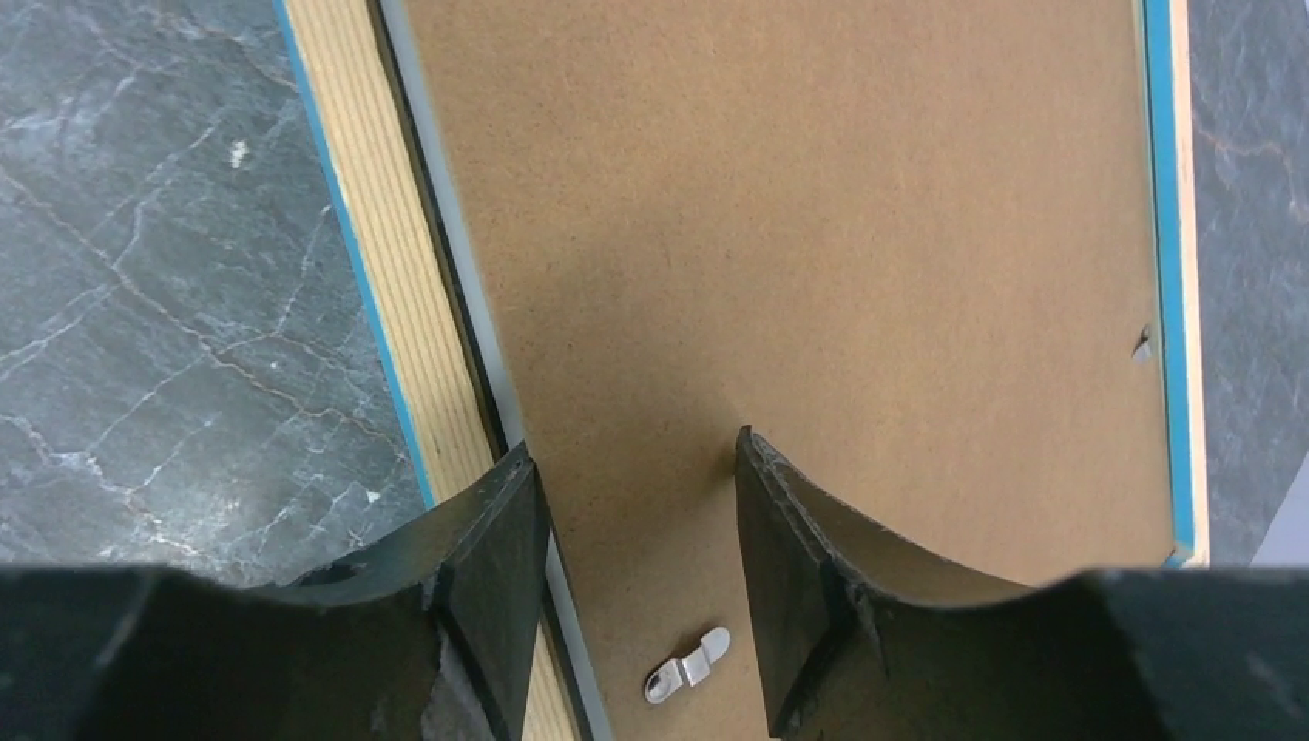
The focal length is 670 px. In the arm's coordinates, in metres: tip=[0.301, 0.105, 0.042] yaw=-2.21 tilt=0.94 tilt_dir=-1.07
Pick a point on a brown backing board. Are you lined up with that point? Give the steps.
Brown backing board: at (806, 199)
Spot straight below the gripper: (615, 438)
Error right in the image ≈ 0.061 m
Error up in the image ≈ 0.064 m
Image right, in the arm's axes = (cos(yaw), sin(yaw)) = (cos(-2.21), sin(-2.21)) = (-0.597, -0.803)
Image up, in the arm's axes = (-sin(yaw), cos(yaw)) = (0.803, -0.597)
Move = error right * image right + error up * image up = 0.061 * (-0.597, -0.803) + 0.064 * (0.803, -0.597) = (0.015, -0.087) m
New position = tip + move = (0.301, 0.105) + (0.015, -0.087) = (0.316, 0.018) m
Distance to move = sqrt(0.015^2 + (-0.087)^2) = 0.088 m
Lined up (within 0.02 m)? 0.088 >= 0.02, so no
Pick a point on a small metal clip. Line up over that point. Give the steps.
Small metal clip: at (679, 672)
Spot straight below the gripper: (615, 438)
Error right in the image ≈ 0.019 m
Error up in the image ≈ -0.063 m
Image right, in the arm's axes = (cos(yaw), sin(yaw)) = (cos(-2.21), sin(-2.21)) = (-0.597, -0.803)
Image up, in the arm's axes = (-sin(yaw), cos(yaw)) = (0.803, -0.597)
Move = error right * image right + error up * image up = 0.019 * (-0.597, -0.803) + (-0.063) * (0.803, -0.597) = (-0.062, 0.022) m
New position = tip + move = (0.301, 0.105) + (-0.062, 0.022) = (0.239, 0.127) m
Distance to move = sqrt((-0.062)^2 + 0.022^2) = 0.066 m
Lined up before the move (within 0.02 m)? 0.066 >= 0.02, so no
